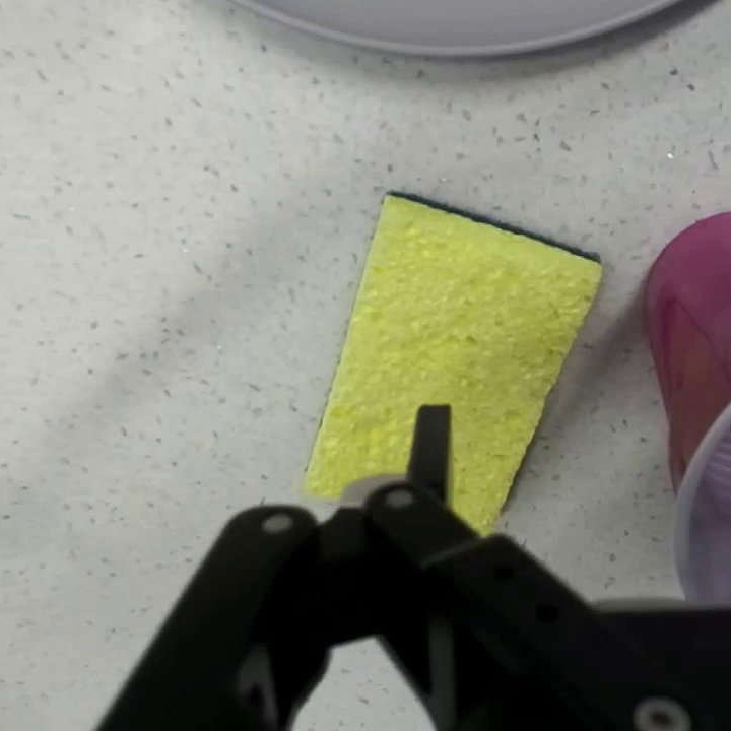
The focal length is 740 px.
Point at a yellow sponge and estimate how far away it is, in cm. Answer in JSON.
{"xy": [459, 336], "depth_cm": 23.3}
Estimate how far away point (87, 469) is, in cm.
27.6
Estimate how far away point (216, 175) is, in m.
0.23
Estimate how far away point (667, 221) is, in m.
0.23
